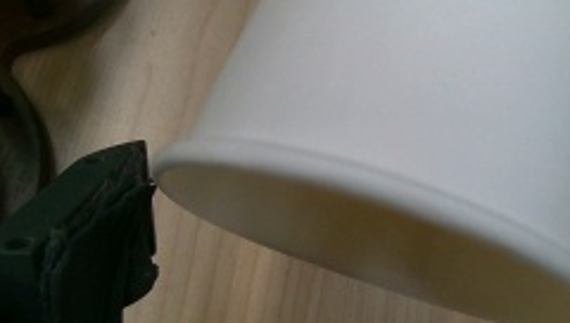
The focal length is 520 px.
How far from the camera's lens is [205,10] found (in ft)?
0.682

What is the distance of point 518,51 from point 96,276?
0.063m

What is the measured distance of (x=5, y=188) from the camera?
0.163 m

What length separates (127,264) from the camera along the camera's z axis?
0.081 meters

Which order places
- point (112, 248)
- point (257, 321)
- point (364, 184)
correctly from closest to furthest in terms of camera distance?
point (364, 184) → point (112, 248) → point (257, 321)

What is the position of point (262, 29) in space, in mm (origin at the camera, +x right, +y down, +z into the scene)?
(-3, -18, 71)

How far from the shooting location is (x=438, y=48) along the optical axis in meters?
0.059

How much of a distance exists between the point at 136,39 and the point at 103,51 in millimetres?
13

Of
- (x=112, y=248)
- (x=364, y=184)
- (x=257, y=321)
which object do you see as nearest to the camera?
(x=364, y=184)

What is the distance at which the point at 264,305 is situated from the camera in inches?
6.91

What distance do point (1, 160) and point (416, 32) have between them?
14.9 cm

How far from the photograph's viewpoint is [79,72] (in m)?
0.190

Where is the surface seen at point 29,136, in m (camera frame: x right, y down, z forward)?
(-0.082, -0.008, 0.170)

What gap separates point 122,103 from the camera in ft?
0.621

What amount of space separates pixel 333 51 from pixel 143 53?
5.93 inches

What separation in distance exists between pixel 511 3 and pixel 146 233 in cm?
6.4

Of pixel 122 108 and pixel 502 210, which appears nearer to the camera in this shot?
pixel 502 210

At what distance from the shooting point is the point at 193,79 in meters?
0.197

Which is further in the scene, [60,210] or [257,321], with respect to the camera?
[257,321]

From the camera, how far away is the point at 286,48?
6.4 centimetres

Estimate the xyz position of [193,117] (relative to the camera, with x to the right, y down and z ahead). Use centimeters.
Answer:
(-3.4, -1.6, 19.3)

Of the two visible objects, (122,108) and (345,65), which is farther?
(122,108)
